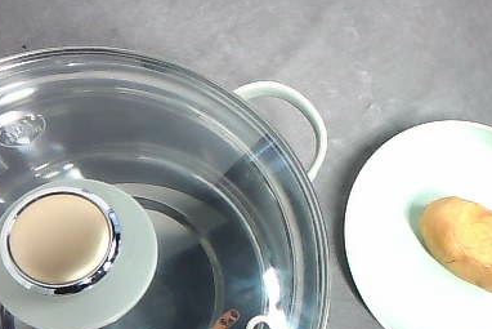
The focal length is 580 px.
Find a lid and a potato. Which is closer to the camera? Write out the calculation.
Lid: at (113, 252), depth ≈ 24.4 cm
Potato: at (474, 241), depth ≈ 43.3 cm
Depths: 24.4 < 43.3
Closer: lid
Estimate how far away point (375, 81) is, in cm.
51.7
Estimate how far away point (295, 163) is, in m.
0.326
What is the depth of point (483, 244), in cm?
43.4
